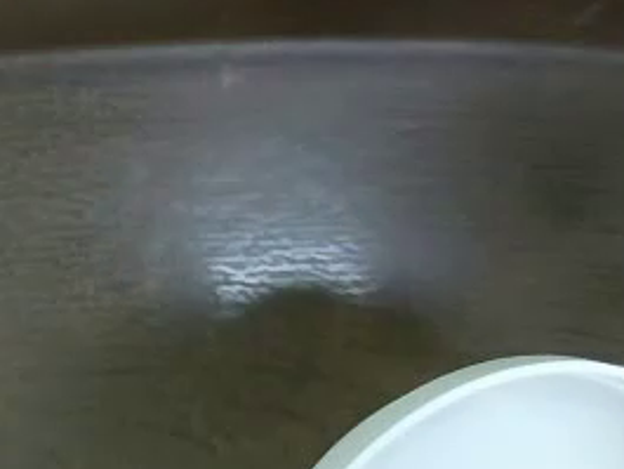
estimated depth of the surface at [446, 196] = 256 mm
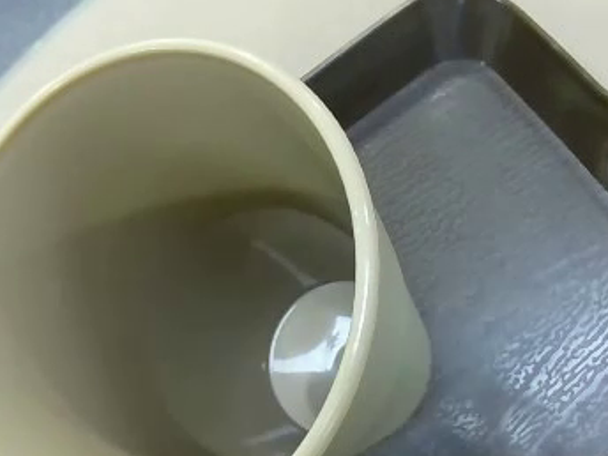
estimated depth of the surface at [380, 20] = 252 mm
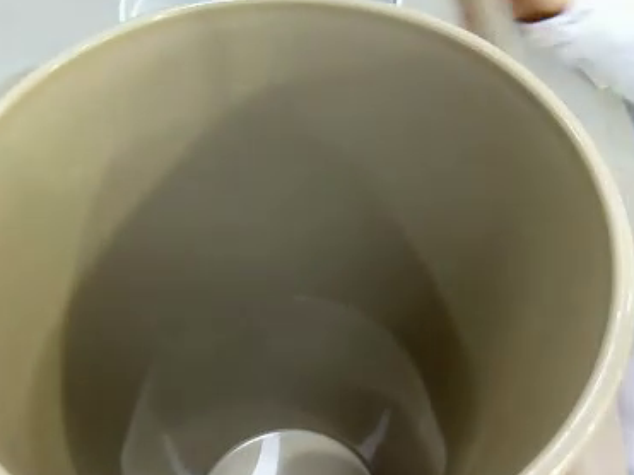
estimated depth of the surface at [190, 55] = 113 mm
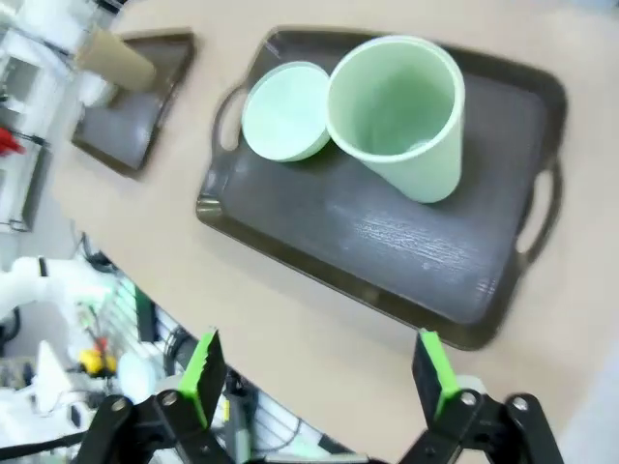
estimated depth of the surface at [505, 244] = 299 mm
